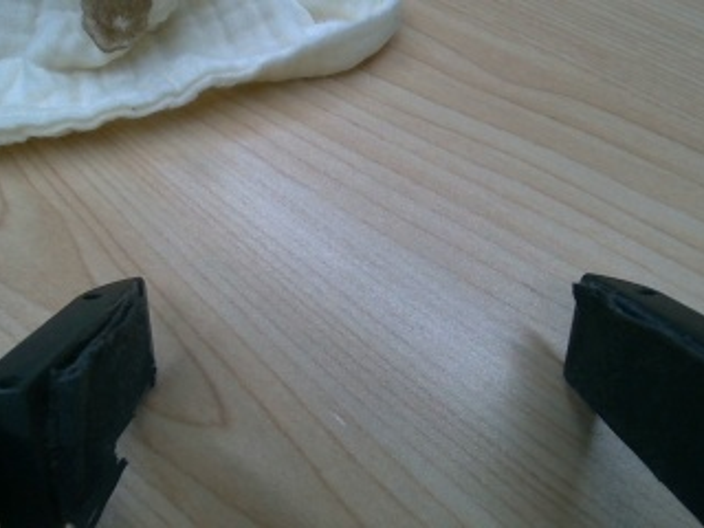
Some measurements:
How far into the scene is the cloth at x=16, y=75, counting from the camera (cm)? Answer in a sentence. It's about 13.0 centimetres away.
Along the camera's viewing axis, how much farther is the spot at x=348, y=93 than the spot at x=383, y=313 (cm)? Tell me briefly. About 3.1 centimetres.
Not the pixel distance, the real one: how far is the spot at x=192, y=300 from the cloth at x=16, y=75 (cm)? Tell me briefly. Somewhere around 9.2 centimetres.
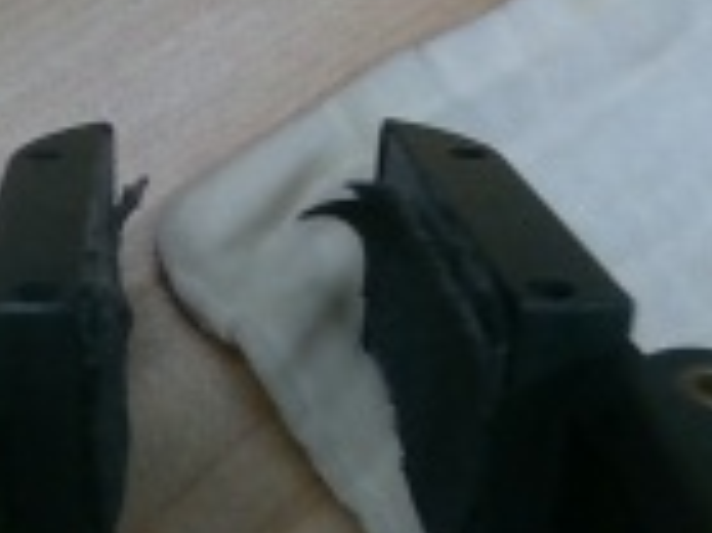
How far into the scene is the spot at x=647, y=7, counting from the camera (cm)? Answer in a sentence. It's about 13.2 centimetres away.
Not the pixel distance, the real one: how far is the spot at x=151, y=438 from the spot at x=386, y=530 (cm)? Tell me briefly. Somewhere around 2.4 centimetres.
